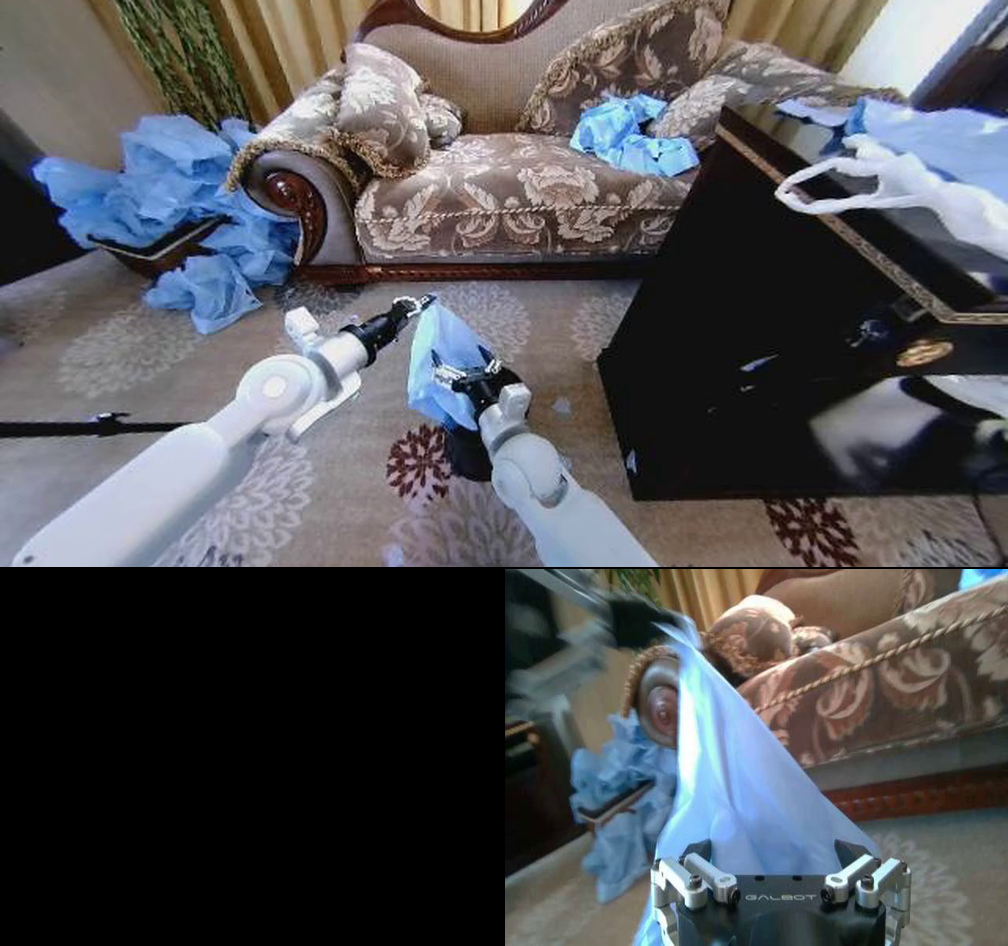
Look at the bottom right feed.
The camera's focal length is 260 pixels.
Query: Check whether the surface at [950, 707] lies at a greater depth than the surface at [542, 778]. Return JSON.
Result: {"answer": false}
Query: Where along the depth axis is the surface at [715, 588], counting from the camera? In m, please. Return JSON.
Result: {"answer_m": 2.29}
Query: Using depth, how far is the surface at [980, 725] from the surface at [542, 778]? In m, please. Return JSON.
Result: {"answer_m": 2.22}
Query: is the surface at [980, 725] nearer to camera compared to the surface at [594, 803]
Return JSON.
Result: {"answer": true}
